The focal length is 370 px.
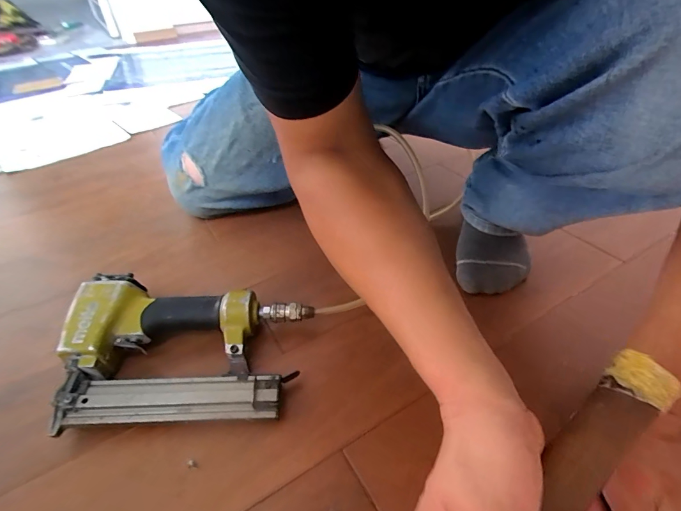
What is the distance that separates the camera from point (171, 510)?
31.1cm

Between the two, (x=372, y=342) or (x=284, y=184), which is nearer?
(x=372, y=342)

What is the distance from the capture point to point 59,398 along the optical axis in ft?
1.14

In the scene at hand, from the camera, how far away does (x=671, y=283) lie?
12.79 inches

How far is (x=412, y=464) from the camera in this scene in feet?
1.11

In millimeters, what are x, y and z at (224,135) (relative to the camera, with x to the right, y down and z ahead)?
(-167, -172, 539)

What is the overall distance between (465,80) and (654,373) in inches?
10.93

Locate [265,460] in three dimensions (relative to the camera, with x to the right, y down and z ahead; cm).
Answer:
(-6.8, 18.5, 33.7)

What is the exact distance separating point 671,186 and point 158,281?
22.09 inches

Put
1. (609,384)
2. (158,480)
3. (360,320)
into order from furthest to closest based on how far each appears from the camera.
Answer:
(360,320)
(158,480)
(609,384)

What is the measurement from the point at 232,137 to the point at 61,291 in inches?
12.37

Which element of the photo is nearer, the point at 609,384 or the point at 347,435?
the point at 609,384

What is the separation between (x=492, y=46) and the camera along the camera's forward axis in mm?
299

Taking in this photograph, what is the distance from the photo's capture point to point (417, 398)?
1.248ft

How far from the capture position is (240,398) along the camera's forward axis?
1.156ft

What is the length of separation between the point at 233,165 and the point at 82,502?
425mm

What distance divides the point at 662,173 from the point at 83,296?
0.51m

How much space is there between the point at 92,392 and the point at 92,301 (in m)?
0.10

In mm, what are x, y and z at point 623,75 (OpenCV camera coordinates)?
(137, -87, 181)

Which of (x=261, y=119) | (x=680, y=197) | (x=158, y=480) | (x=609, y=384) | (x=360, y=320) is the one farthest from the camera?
(x=261, y=119)

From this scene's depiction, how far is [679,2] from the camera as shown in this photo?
15.4 centimetres

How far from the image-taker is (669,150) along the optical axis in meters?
0.19

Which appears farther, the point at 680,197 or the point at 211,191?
the point at 211,191
